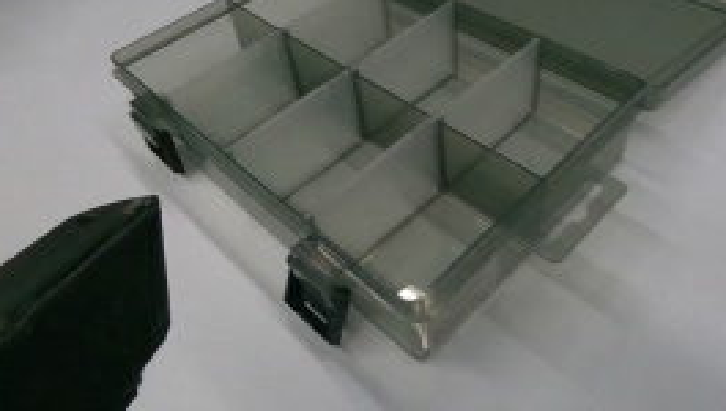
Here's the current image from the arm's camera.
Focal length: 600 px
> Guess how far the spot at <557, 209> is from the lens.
19.3 centimetres
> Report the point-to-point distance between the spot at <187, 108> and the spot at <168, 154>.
2.2 centimetres
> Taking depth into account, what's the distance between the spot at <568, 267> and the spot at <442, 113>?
7.4 centimetres
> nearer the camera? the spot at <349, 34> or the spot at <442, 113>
The spot at <442, 113>
